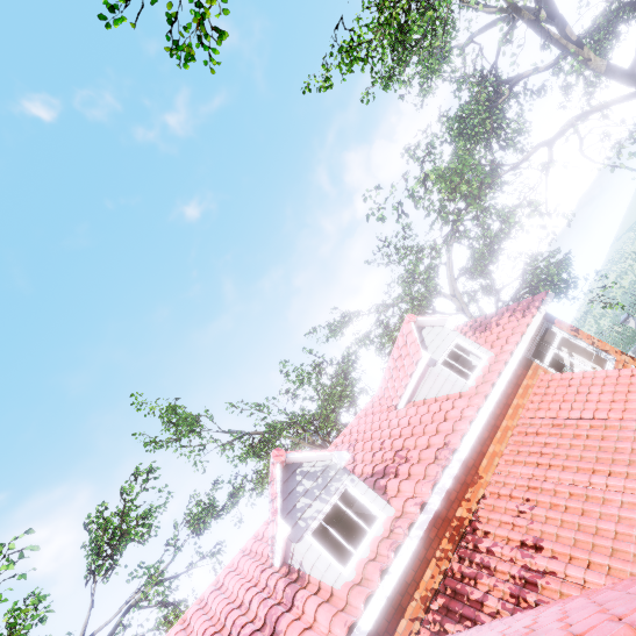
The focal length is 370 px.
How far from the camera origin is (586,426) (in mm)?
8661

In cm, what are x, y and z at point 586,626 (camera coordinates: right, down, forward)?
(184, 210, 251)

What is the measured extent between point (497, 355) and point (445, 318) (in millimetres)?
1893

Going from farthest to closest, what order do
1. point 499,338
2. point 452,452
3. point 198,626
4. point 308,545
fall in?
1. point 499,338
2. point 198,626
3. point 452,452
4. point 308,545

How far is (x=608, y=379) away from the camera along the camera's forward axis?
9.47 m

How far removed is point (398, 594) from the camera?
715 cm

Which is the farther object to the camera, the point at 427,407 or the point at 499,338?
the point at 499,338

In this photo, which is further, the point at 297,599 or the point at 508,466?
the point at 508,466

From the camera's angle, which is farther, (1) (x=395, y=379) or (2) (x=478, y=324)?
(2) (x=478, y=324)

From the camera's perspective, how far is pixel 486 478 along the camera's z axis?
8855mm

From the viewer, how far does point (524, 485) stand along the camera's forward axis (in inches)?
322

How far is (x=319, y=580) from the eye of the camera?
771cm

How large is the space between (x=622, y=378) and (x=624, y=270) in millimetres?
31633

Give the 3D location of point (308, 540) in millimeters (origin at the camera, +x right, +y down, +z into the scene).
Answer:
(-170, 4514, 7635)

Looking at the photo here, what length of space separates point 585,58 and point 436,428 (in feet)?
44.6

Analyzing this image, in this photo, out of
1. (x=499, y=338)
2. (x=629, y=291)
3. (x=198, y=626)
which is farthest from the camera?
(x=629, y=291)

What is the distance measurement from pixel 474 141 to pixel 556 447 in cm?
1278

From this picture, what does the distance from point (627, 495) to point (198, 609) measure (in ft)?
34.6

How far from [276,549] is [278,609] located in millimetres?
1067

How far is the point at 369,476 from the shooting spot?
1021cm

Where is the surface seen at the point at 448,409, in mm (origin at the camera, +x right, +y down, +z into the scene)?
(3712, 2603, 10474)

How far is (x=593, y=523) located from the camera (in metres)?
6.67

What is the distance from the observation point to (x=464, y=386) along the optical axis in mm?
10622
